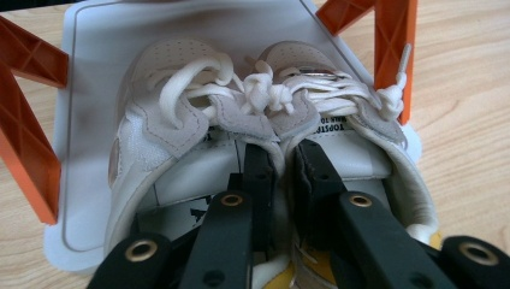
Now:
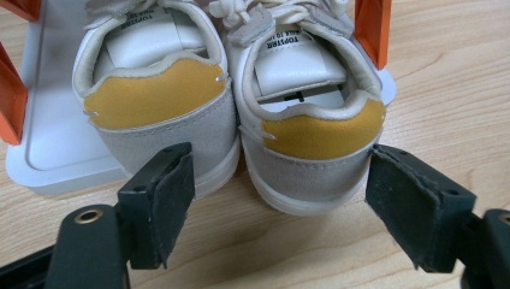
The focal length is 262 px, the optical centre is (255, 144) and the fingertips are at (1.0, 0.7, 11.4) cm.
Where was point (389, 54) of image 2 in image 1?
[410, 110]
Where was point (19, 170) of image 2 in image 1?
[57, 252]
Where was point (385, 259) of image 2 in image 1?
out of view
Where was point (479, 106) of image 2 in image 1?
[501, 156]
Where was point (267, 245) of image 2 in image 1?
out of view
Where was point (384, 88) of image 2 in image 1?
[409, 145]
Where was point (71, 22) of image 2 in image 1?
[99, 86]
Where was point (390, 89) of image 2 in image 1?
[415, 146]
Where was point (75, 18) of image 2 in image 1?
[103, 82]
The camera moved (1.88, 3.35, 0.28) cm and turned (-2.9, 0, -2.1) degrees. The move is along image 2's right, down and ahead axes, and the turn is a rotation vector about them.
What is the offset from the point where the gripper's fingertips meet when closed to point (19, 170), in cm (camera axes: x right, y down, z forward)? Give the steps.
Same point in image 1: (57, 252)
Lens distortion: small
Corrected for the turn = (57, 252) rotated by (2.9, 0, 2.1) degrees = (57, 230)
Disparity in y = 230 - 170 = 60 px
Pixels from centre = 230 - 144 = 86 px
Depth = (focal length · move down - pixels from centre · move ahead) / disparity = (262 · 3.35 - 86 · 0.28) / 60 = (877.7 - 24.08) / 60 = 853.62 / 60 = 14.2 cm
Right of the camera = (x - centre x) · depth / focal length = (19 - 255) · 14.2 / 262 = -12.8 cm
Down from the camera = (y - centre y) · depth / focal length = (170 - 144) · 14.2 / 262 = 1.4 cm
From the fingertips = (right, down, depth) - fingertips = (-12.8, 1.4, 14.2) - (1.0, 0.7, 11.4) = (-13.8, 0.7, 2.8) cm
Between the fingers? no
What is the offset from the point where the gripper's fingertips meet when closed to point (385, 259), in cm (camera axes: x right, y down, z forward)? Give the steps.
Same point in image 1: out of view, so can't triangulate
Depth by eye ≈ 13.6 cm
Right of the camera = (x - centre x) · depth / focal length = (385 - 255) · 13.6 / 262 = 6.7 cm
Down from the camera = (y - centre y) · depth / focal length = (259 - 144) · 13.6 / 262 = 6.0 cm
From the fingertips = (right, down, depth) - fingertips = (6.7, 6.0, 13.6) - (1.0, 0.7, 11.4) = (5.7, 5.3, 2.2) cm
Between the fingers? no
